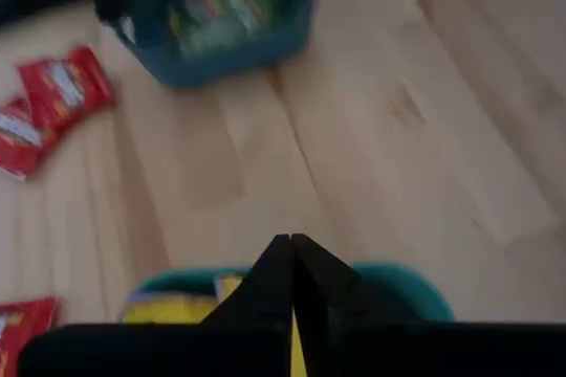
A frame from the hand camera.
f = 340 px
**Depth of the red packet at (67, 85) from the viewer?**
12 inches.

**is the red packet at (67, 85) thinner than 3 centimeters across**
No.

